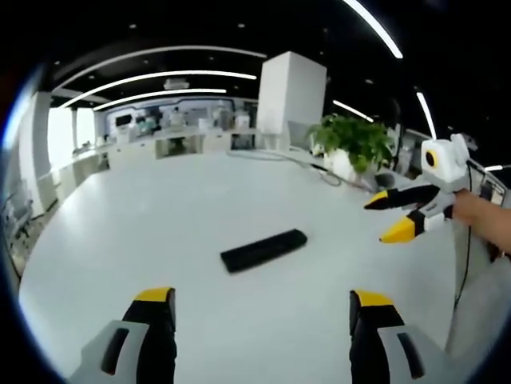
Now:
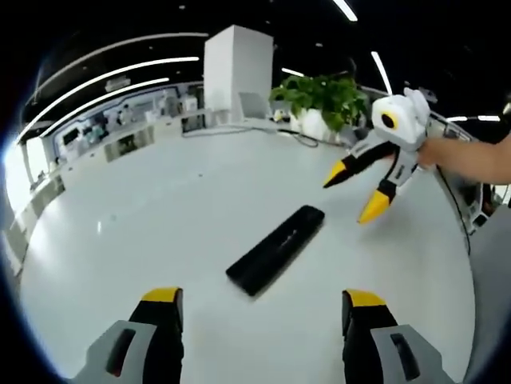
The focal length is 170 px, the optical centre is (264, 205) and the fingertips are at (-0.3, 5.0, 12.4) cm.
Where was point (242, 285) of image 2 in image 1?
[227, 263]
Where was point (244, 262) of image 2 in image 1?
[235, 251]
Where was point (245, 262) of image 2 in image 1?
[236, 252]
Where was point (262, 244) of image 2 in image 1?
[253, 244]
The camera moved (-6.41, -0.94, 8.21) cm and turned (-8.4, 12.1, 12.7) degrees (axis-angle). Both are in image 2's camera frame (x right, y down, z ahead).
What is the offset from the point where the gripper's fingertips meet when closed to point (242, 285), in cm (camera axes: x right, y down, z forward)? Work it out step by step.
Match in image 1: (227, 263)
Lens distortion: small
Without the rotation = (227, 263) rotated by (8.4, -12.1, -12.7) degrees = (201, 250)
Parallax in x = 201 - 242 = -41 px
Pixels from centre = 201 - 264 = -63 px
Depth = (focal length · move right - pixels from centre · move ahead) / parallax = (170 · (-6.41) - (-63) · 8.21) / (-41) = (-1089.7 - (-517.23)) / (-41) = -572.47 / (-41) = 14.0 cm
Right of the camera ≈ -2.0 cm
Down from the camera ≈ 7.1 cm
From the fingertips = (right, down, depth) - fingertips = (-2.0, 7.1, 14.0) - (-0.3, 5.0, 12.4) = (-1.7, 2.1, 1.6) cm
Would closing now pinch that exact spot? no
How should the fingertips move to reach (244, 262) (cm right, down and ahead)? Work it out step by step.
Match in image 1: (235, 251)
Lens distortion: small
Without the rotation = (235, 251) rotated by (8.4, -12.1, -12.7) degrees = (207, 236)
Parallax in x = 207 - 244 = -37 px
Pixels from centre = 207 - 264 = -57 px
Depth = (focal length · move right - pixels from centre · move ahead) / parallax = (170 · (-6.41) - (-57) · 8.21) / (-37) = (-1089.7 - (-467.97)) / (-37) = -621.73 / (-37) = 16.8 cm
Right of the camera ≈ -2.0 cm
Down from the camera ≈ 5.8 cm
From the fingertips = (right, down, depth) - fingertips = (-2.0, 5.8, 16.8) - (-0.3, 5.0, 12.4) = (-1.7, 0.8, 4.4) cm
Would closing now pinch that exact spot? no
